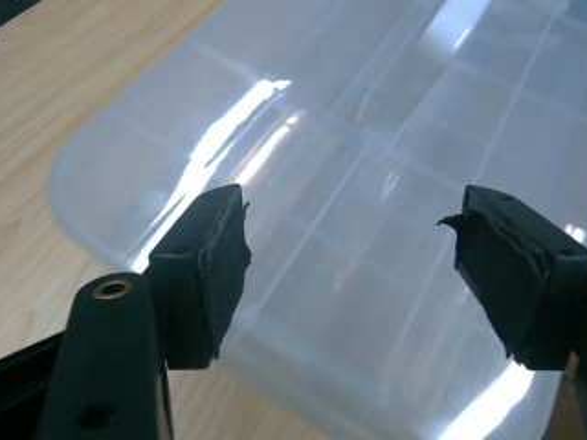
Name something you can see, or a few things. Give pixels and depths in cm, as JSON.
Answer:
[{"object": "lid", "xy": [365, 184], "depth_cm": 35.0}]

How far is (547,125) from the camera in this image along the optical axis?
0.39 m

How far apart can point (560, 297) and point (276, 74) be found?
377 millimetres

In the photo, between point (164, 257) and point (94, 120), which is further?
point (94, 120)

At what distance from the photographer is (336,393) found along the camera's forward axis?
27.5 cm

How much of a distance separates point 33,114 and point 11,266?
146mm

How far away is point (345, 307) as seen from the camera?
302mm

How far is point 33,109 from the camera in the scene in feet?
1.24

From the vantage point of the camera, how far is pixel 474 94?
1.318 feet

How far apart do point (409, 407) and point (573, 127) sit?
1.076ft

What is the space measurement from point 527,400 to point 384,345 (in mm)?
110

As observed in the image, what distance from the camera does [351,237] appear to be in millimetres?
327

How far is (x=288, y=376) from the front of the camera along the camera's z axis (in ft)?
0.92

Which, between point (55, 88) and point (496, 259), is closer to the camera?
point (496, 259)

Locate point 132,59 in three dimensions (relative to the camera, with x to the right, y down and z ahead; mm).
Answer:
(-159, -160, 409)

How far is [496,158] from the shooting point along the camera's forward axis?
0.37 meters

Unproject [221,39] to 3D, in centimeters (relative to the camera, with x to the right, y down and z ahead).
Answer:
(-7.6, -19.1, 42.6)

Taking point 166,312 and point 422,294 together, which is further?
point 422,294
